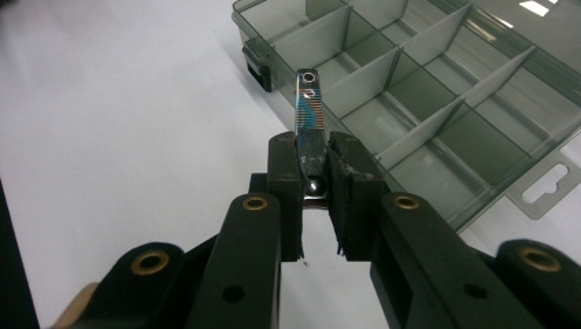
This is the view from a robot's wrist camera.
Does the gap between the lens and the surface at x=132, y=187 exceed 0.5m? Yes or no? no
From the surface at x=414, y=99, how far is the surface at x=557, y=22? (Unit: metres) 0.159m
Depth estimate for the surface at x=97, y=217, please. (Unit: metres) 0.186m
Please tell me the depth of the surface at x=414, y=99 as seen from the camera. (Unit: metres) 0.195m
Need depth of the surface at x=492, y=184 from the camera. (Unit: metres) 0.178m
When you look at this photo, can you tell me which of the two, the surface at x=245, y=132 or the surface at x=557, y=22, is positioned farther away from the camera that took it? the surface at x=557, y=22
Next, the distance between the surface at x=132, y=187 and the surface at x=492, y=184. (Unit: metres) 0.226m
